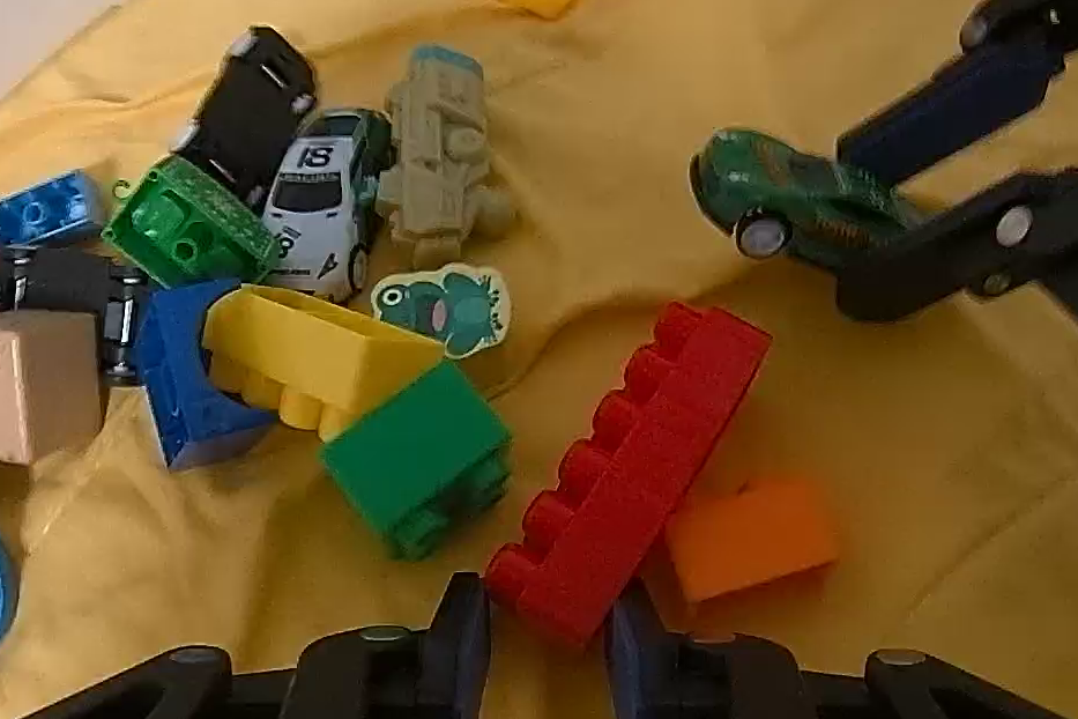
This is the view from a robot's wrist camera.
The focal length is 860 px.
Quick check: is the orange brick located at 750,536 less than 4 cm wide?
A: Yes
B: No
A

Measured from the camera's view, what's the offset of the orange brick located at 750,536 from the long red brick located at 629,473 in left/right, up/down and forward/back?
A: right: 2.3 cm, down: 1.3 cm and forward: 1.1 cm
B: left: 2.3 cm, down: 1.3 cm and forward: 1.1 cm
A

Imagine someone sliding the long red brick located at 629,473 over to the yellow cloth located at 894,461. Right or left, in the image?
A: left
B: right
B

